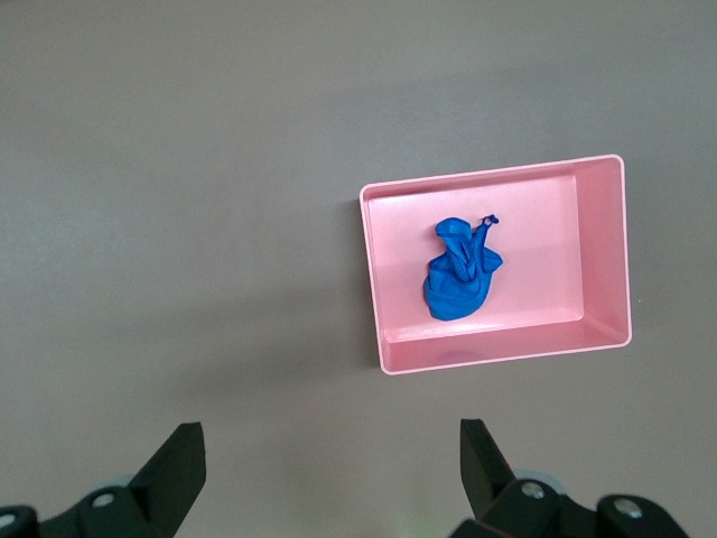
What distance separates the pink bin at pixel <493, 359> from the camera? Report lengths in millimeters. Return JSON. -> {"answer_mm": 554}
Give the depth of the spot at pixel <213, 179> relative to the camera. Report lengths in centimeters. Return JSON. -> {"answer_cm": 61.6}
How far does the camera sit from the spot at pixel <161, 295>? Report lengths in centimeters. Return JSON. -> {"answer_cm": 63.9}
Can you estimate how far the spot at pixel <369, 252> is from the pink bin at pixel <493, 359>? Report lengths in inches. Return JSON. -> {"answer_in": 8.3}
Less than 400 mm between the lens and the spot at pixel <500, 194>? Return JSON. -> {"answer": false}
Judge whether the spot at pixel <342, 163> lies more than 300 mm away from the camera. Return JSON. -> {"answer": true}
